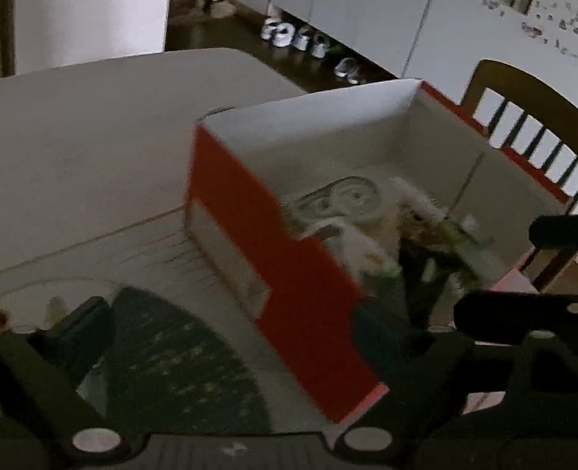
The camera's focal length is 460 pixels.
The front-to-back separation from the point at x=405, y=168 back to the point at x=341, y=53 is 193 cm.
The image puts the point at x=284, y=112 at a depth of 36 cm.
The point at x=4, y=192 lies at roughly 35 cm from the camera.
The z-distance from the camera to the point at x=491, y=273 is 39 cm.
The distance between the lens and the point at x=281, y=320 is 31 cm.
